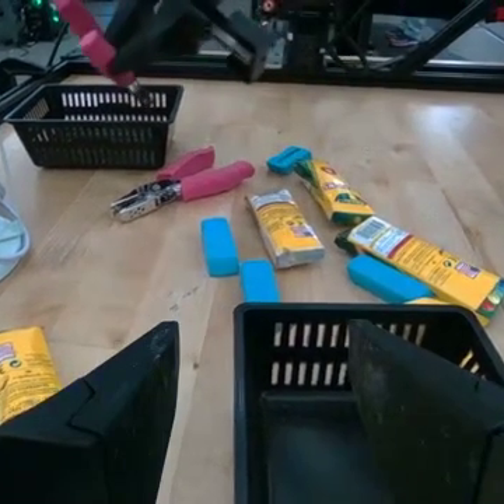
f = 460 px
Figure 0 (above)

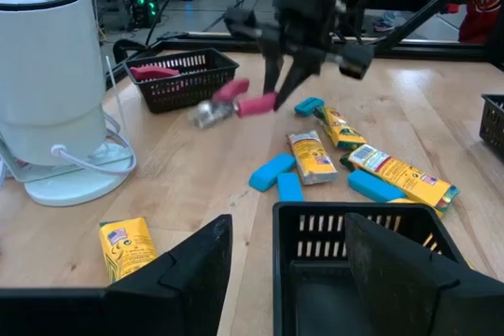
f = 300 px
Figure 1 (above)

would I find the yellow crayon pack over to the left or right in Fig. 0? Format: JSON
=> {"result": "right"}
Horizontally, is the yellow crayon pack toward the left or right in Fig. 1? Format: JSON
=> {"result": "right"}
